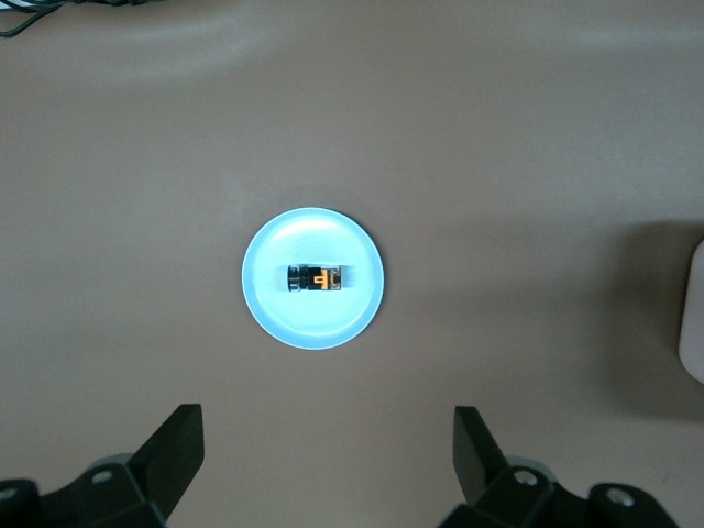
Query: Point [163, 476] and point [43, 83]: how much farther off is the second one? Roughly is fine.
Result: About 45 cm.
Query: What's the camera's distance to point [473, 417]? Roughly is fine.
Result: About 14 cm.
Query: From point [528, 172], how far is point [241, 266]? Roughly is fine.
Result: About 39 cm.
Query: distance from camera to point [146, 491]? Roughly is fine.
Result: About 11 cm.
